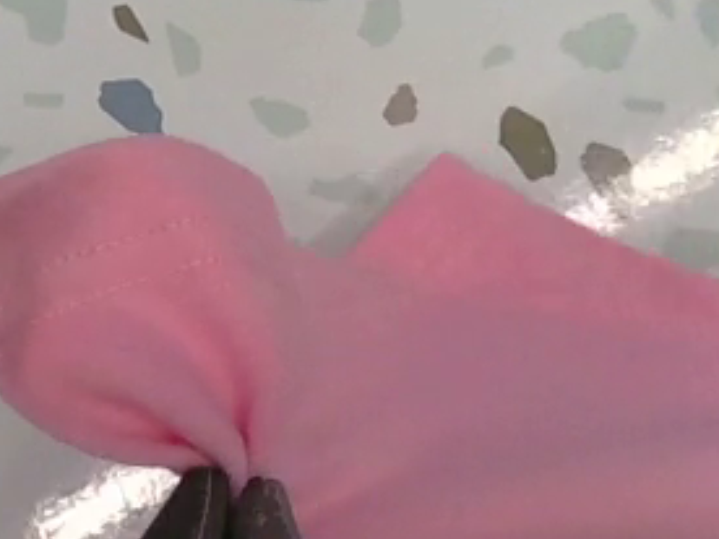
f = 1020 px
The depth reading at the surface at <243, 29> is twenty-seven centimetres.
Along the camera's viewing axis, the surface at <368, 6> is twenty-seven centimetres out.
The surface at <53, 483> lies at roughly twenty-five centimetres from the camera.
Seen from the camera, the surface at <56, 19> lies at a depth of twenty-seven centimetres.
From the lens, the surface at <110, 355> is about fourteen centimetres away.
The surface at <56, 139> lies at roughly twenty-six centimetres from the camera.
